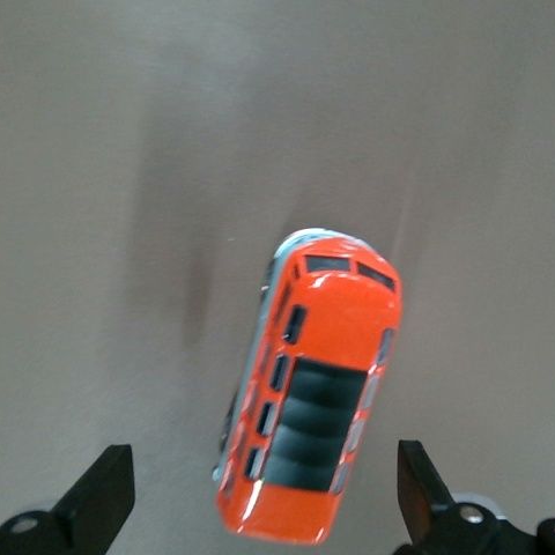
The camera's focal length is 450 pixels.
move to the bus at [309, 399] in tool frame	right 1 centimeter, then up 2 centimeters, then back 0 centimeters
